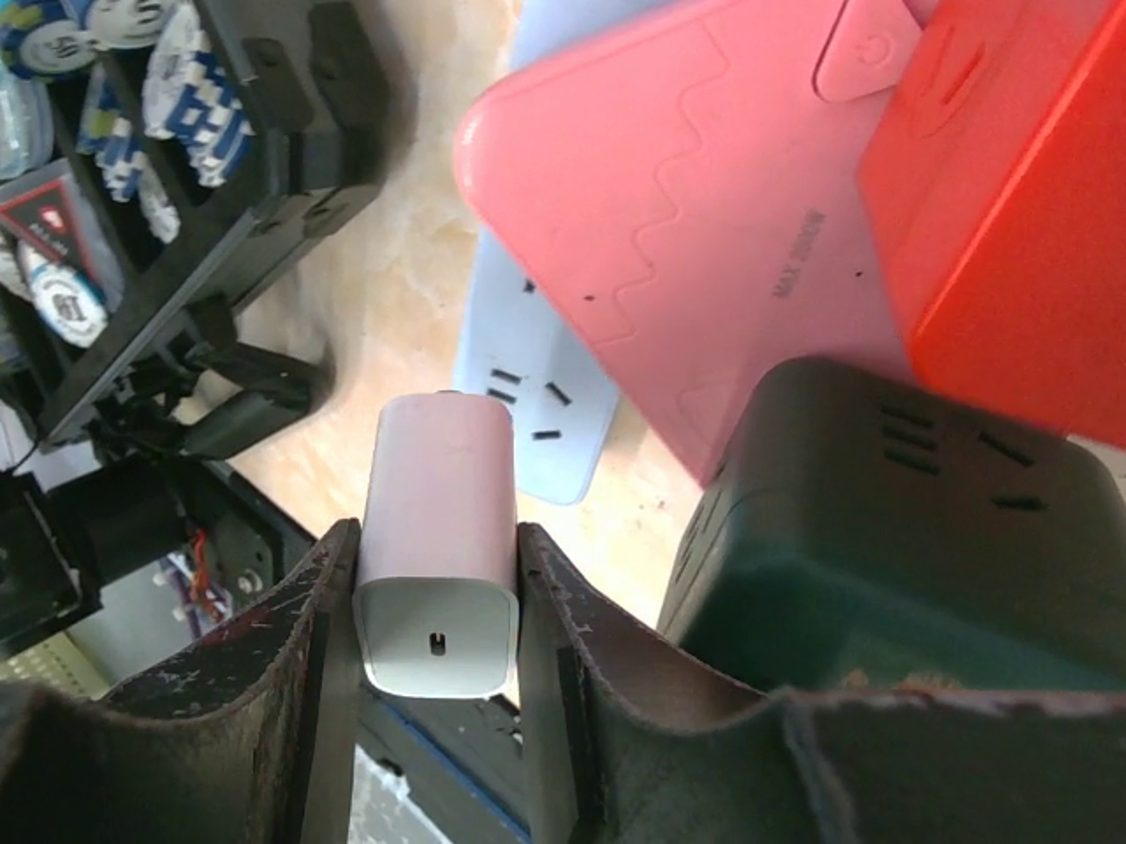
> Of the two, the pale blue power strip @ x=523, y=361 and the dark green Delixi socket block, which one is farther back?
the pale blue power strip
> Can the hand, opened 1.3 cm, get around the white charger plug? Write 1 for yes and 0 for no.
0
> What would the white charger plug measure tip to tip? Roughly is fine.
5 cm
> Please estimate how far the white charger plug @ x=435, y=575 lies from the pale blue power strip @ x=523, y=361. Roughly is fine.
9 cm
